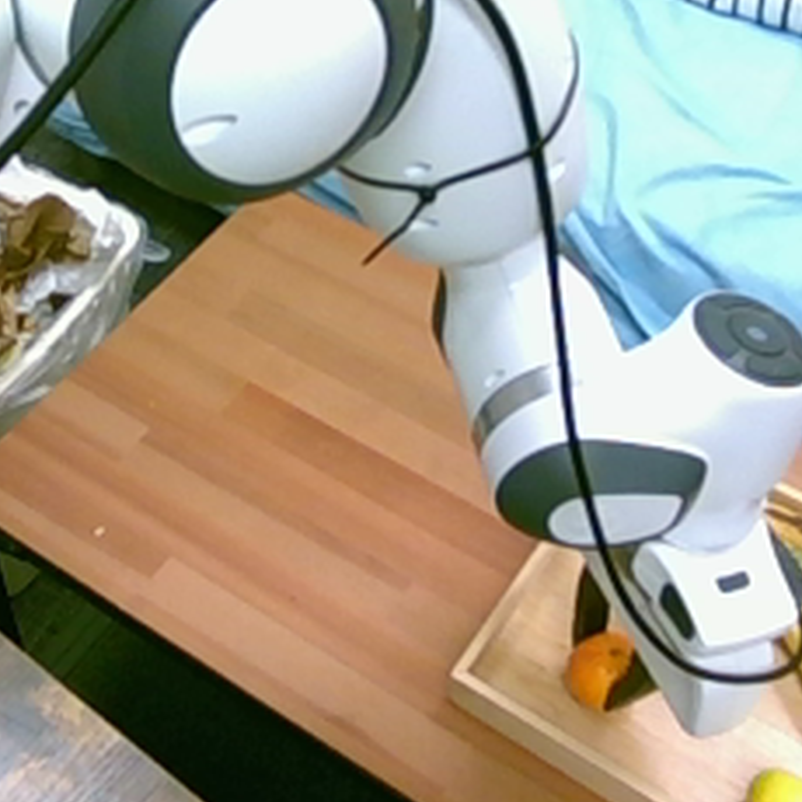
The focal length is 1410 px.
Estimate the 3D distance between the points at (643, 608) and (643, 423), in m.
0.209
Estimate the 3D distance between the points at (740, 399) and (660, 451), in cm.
4.9
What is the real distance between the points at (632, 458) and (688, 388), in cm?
4.7
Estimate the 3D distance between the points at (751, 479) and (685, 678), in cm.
15.8
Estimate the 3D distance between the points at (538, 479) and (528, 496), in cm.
1.3
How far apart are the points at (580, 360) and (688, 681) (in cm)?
23.3
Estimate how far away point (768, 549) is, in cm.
82.0
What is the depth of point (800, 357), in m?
0.732
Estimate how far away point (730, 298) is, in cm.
75.6
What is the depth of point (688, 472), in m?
0.732
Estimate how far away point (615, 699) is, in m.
0.960
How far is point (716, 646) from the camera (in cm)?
80.9
